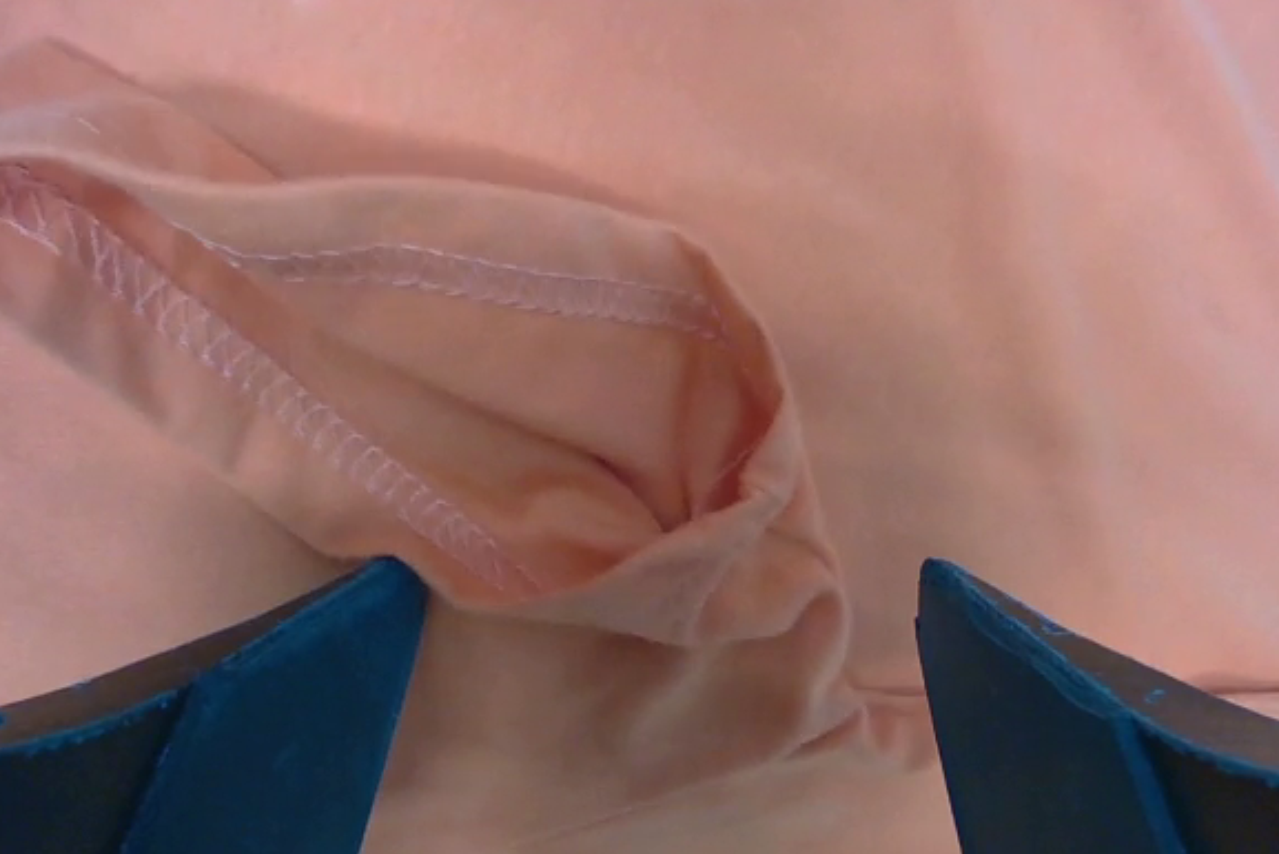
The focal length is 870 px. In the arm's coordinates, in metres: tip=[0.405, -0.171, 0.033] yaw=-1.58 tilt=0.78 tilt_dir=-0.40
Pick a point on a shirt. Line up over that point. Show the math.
Shirt: at (661, 513)
Where the gripper would land: (641, 556)
Gap right in the image ≈ 0.006 m
Gap up in the image ≈ 0.007 m
Image right, in the arm's axes = (cos(yaw), sin(yaw)) = (cos(-1.58), sin(-1.58)) = (-0.009, -1.000)
Image up, in the arm's axes = (-sin(yaw), cos(yaw)) = (1.000, -0.009)
Move = gap right × image right + gap up × image up = 0.006 × (-0.009, -1.000) + 0.007 × (1.000, -0.009) = (0.007, -0.006) m
Target = tip + move = (0.405, -0.171) + (0.007, -0.006) = (0.412, -0.177) m
Length of the move = √(0.007² + (-0.006)²) = 0.009 m
Lined up before the move (within 0.02 m)? 0.009 < 0.02, so yes
